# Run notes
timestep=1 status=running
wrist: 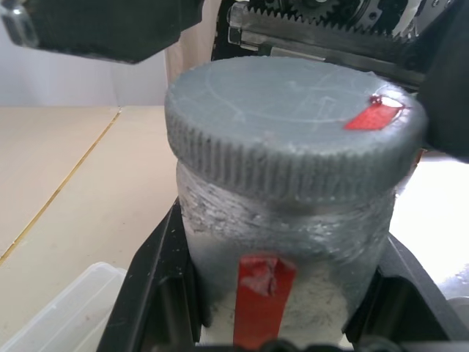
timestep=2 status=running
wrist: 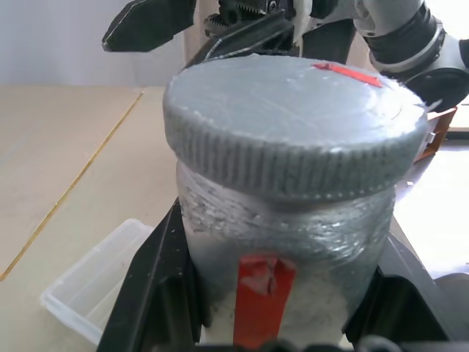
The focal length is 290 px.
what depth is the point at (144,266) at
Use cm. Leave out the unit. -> 6.1
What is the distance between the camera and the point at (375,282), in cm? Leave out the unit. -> 6.2
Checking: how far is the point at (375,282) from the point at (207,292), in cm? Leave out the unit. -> 3.7
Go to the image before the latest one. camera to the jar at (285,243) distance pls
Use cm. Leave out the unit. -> 5.3
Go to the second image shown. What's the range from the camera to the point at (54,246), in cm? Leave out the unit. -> 27.6
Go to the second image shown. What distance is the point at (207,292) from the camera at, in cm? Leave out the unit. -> 6.4
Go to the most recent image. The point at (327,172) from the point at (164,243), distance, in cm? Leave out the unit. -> 3.9
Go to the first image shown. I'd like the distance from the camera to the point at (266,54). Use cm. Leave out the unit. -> 10.0
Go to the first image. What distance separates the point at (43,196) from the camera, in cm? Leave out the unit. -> 35.3
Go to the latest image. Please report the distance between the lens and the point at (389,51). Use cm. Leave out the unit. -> 26.3
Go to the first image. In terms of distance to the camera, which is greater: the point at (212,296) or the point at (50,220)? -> point at (50,220)
